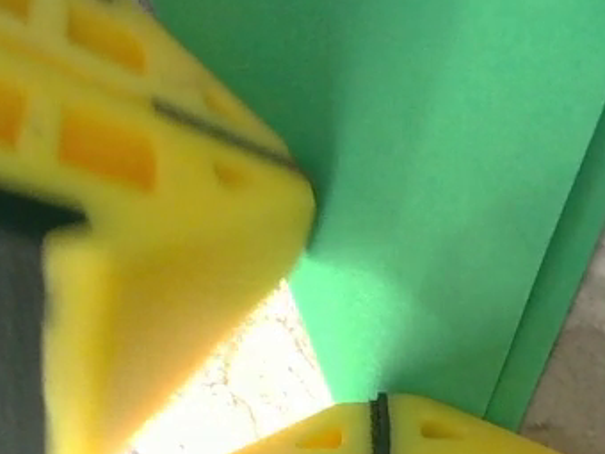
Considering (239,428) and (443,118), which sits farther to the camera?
(239,428)

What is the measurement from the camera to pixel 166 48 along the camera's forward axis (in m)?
0.090

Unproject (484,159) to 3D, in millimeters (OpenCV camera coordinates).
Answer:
(19, -7, 70)

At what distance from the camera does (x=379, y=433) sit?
0.263 feet

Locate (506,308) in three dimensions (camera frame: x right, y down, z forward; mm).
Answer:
(22, 9, 75)

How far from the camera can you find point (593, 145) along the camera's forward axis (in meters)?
0.063

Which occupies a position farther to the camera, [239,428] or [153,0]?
[239,428]

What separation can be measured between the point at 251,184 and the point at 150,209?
0.016m

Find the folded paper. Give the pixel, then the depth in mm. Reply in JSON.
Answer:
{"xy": [463, 64], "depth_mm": 67}

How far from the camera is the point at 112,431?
0.073 m

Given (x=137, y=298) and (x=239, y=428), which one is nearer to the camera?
(x=137, y=298)

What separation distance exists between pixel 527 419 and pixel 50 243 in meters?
0.057

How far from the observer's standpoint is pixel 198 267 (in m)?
0.069

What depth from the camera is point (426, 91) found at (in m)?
0.072

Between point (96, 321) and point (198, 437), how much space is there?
79 mm

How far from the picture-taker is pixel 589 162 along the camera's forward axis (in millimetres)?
64

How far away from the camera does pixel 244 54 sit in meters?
0.088

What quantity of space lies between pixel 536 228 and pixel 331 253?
0.029 metres
